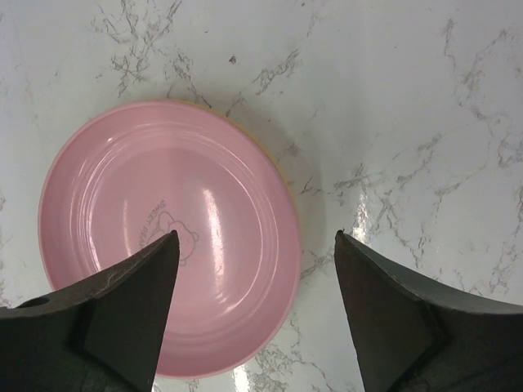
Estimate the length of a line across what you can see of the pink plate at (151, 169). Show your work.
Physical span ≈ 19.2 cm
Edge pixels: (66, 144), (283, 319)
Span in the image = √((283 - 66)² + (319 - 144)²) = 279 px
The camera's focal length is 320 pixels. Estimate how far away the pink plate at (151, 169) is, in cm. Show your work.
Distance = focal length × physical span / span in the image = 320 × 19.2 / 279 = 22.0 cm
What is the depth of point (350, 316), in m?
0.125
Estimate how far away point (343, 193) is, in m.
0.228
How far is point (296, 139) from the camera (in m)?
0.227
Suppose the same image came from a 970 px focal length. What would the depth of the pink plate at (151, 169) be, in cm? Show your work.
Distance = focal length × physical span / span in the image = 970 × 19.2 / 279 = 66.8 cm
